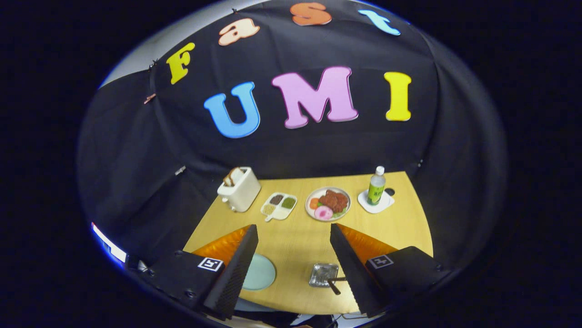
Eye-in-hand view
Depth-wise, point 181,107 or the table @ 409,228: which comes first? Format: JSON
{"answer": "table @ 409,228"}
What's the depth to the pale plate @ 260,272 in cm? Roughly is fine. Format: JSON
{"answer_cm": 42}
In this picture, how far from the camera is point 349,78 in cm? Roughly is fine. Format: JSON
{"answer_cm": 52}
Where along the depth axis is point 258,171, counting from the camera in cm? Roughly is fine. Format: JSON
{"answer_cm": 97}
